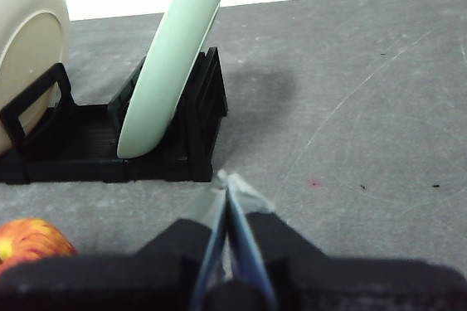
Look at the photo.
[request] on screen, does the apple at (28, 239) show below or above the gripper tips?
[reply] Below.
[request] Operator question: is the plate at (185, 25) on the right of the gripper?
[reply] No.
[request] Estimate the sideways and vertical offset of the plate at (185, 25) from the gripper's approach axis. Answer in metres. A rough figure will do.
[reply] 0.03 to the left, 0.04 up
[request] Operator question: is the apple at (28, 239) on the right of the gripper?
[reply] No.
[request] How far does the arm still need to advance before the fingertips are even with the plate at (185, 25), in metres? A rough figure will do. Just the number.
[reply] 0.13
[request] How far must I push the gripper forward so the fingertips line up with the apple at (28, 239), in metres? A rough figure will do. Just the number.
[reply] 0.06
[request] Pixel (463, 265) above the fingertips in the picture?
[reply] No.
